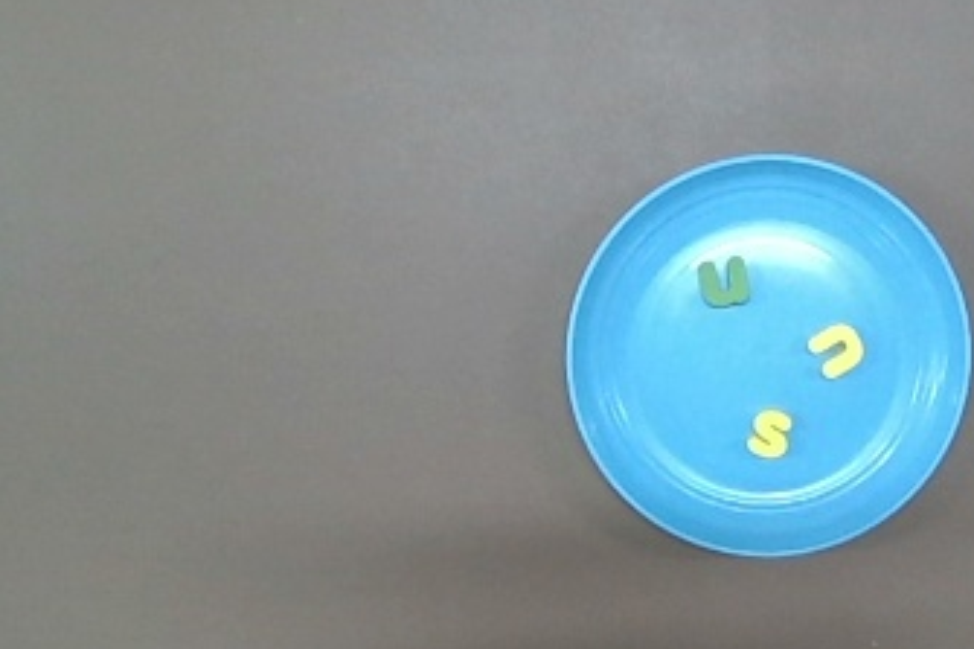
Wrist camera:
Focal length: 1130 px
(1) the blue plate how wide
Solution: 0.197 meters
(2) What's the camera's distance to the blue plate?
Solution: 0.569 meters
